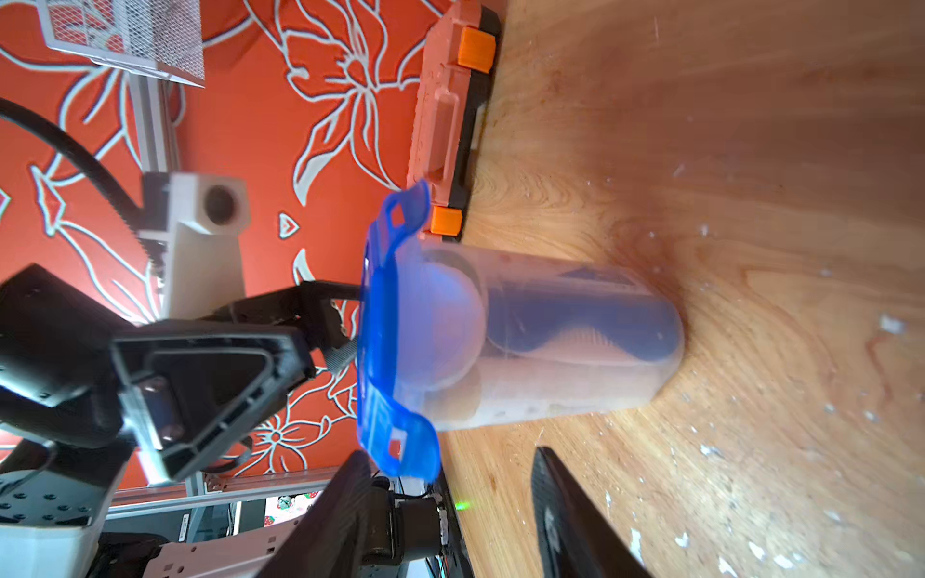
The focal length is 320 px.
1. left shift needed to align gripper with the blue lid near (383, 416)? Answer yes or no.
yes
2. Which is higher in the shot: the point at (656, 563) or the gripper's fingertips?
the gripper's fingertips
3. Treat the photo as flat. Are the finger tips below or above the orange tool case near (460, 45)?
below
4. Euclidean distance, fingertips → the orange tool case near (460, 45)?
roughly 40.4 centimeters
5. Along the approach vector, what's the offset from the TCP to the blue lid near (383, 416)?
roughly 1.1 centimeters
